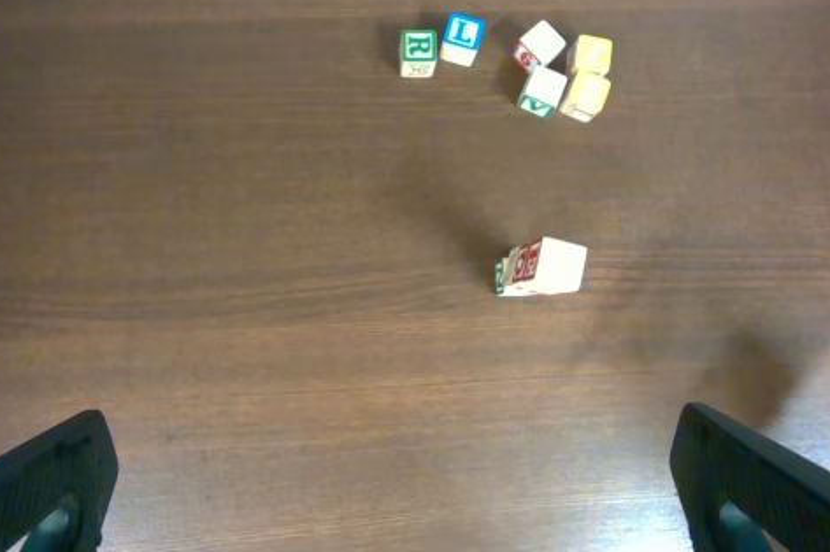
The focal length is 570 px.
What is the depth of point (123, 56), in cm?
50.6
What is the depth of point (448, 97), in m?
0.519
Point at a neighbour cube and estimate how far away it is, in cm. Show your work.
Location: (539, 46)
Edge pixels: (521, 64), (555, 30)
Span in the image = sqrt((555 - 521)**2 + (64 - 30)**2) = 48 px
True span ~ 4.1 cm
Distance from the camera = focal length * true span / span in the image = 570 * 4.1 / 48 = 48.7 cm
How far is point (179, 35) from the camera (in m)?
0.513
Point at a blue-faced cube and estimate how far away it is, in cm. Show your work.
Location: (464, 32)
Edge pixels: (456, 62), (469, 16)
Span in the image = sqrt((469 - 456)**2 + (62 - 16)**2) = 48 px
True span ~ 4.0 cm
Distance from the camera = focal length * true span / span in the image = 570 * 4.0 / 48 = 47.5 cm
